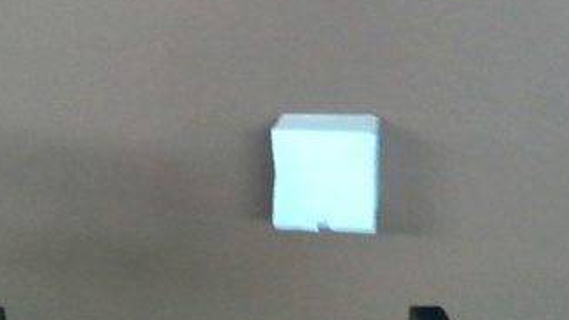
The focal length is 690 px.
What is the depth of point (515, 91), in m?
0.43
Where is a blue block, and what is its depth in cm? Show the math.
Position in the image: (327, 152)
Edges: (275, 171), (377, 174)
Apparent size = √((377 − 275)² + (174 − 171)²) = 102 px
Actual size ≈ 5.9 cm
Distance from the camera = focal length × actual size ÷ apparent size = 690 × 5.9 ÷ 102 = 39.9 cm
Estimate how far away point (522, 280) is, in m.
0.45
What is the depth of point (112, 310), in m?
0.51
